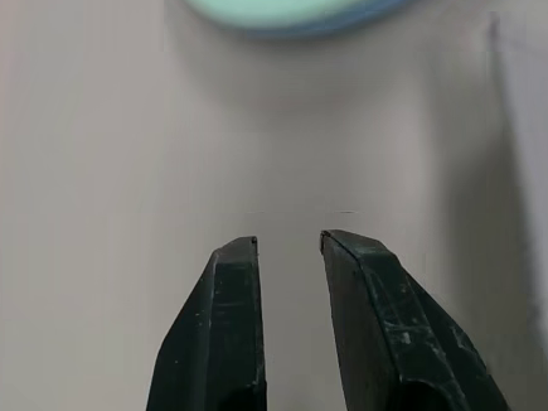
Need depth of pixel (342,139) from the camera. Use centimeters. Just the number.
18.6
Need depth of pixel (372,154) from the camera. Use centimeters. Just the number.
17.9
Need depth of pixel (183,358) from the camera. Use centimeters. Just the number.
6.6
